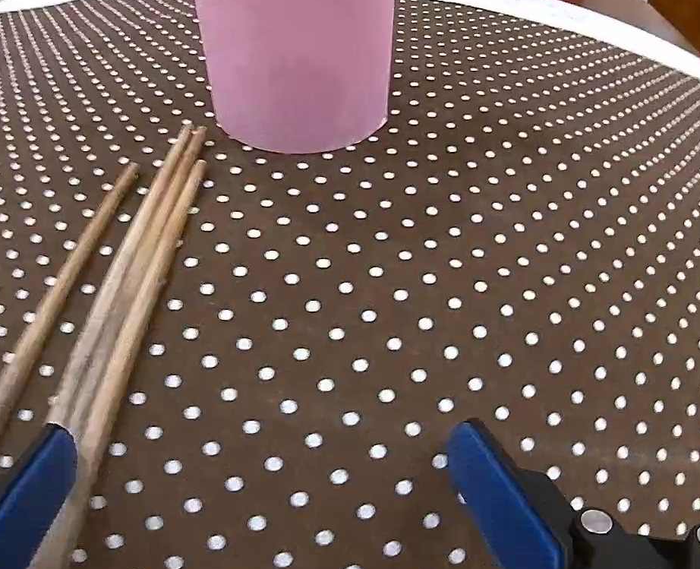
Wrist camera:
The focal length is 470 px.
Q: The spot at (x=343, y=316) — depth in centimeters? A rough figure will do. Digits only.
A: 14
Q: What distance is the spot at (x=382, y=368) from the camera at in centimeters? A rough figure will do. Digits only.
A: 13
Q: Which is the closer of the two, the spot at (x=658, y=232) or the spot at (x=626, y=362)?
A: spot at (x=626, y=362)
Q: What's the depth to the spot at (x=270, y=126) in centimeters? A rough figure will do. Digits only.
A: 17
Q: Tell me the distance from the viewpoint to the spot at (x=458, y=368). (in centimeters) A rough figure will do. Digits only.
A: 13
